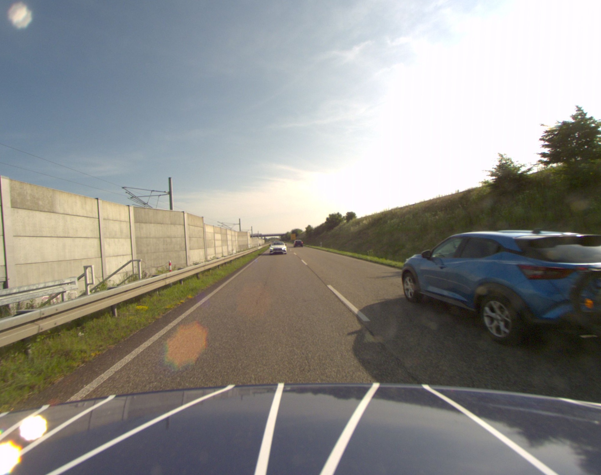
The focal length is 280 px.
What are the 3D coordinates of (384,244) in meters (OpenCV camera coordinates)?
(7.65, 0.71, 26.80)

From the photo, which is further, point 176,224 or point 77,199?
point 176,224

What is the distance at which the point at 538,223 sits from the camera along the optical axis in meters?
13.0

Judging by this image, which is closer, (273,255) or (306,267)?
(306,267)

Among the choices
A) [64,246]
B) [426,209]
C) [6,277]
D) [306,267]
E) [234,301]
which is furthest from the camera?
[426,209]

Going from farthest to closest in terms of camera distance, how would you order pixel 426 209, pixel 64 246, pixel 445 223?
pixel 426 209, pixel 445 223, pixel 64 246

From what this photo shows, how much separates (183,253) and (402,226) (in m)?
20.2

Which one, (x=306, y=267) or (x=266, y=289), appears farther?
(x=306, y=267)

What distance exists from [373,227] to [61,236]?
108 ft

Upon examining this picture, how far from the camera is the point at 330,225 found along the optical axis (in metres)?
69.6

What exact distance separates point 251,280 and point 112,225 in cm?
924

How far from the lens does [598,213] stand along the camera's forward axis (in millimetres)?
10975

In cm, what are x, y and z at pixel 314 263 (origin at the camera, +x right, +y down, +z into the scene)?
(89, 179, 1942)

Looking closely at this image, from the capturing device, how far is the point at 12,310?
5165 millimetres

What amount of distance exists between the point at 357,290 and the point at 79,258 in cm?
1235

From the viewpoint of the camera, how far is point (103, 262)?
13.8 metres

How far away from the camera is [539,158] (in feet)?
45.7

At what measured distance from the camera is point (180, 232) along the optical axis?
21048 millimetres

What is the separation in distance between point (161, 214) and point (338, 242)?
108 feet

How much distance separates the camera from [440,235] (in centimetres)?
1934

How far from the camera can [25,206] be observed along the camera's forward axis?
9.67 m

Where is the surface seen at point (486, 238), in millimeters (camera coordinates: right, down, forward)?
(9331, 88, 14931)

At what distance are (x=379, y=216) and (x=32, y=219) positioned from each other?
117 ft
